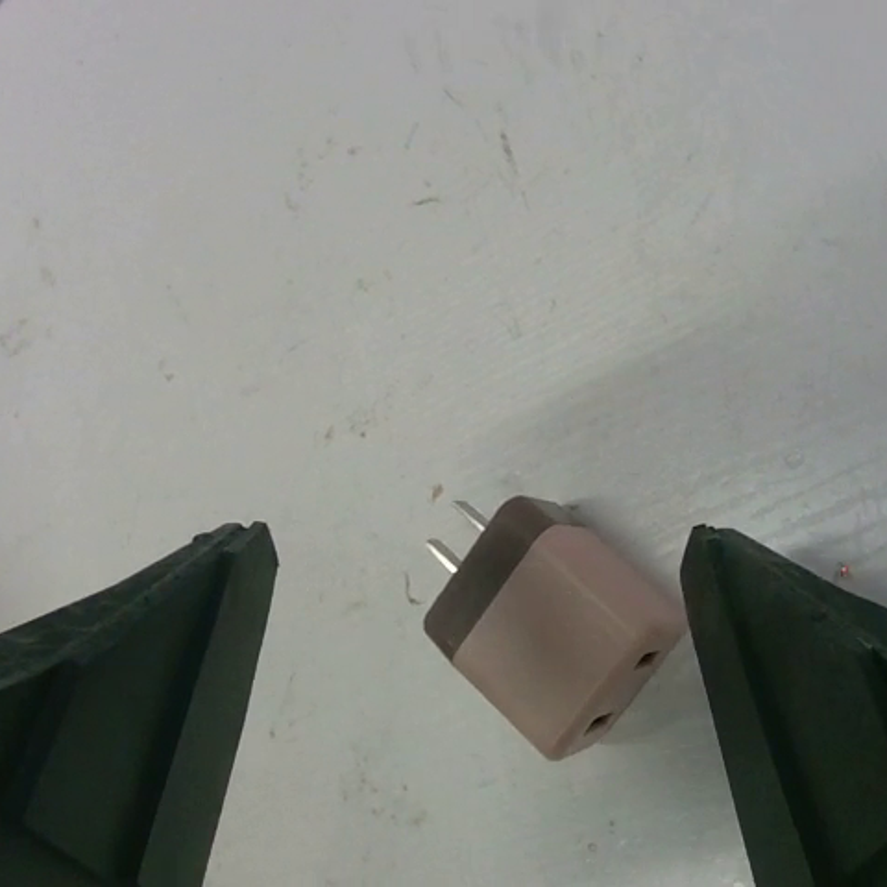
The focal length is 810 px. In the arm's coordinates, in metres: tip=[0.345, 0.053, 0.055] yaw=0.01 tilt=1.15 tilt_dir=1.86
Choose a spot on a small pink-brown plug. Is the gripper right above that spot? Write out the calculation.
Small pink-brown plug: at (553, 627)
Where the gripper would land: (547, 549)
Offset right in the picture ≈ 0.001 m
Offset up in the picture ≈ -0.016 m
Picture right, in the arm's axes = (cos(yaw), sin(yaw)) = (cos(0.01), sin(0.01)) = (1.000, 0.010)
Picture up, in the arm's axes = (-sin(yaw), cos(yaw)) = (-0.010, 1.000)
Move = offset right · picture right + offset up · picture up = 0.001 · (1.000, 0.010) + (-0.016) · (-0.010, 1.000) = (0.001, -0.016) m
Target = tip + move = (0.345, 0.053) + (0.001, -0.016) = (0.346, 0.037) m
Distance to move = √(0.001² + (-0.016)²) = 0.016 m
Lined up (within 0.02 m)? 0.016 < 0.02, so yes
